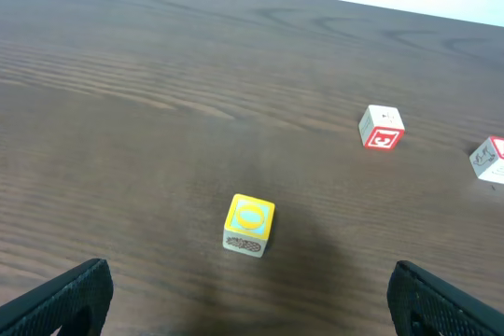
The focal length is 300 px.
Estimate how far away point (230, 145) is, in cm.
28.7
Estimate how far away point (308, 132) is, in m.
0.309
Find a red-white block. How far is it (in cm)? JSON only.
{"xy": [501, 161], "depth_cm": 27.2}
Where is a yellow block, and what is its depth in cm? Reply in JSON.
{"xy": [248, 220], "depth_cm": 20.4}
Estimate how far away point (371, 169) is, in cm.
28.6
